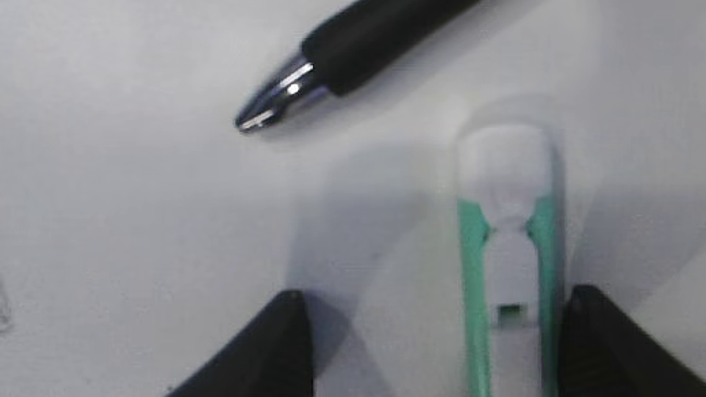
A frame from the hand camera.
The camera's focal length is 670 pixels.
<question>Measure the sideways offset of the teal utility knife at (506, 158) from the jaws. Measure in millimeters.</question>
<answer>Best guess: 12 millimeters right.</answer>
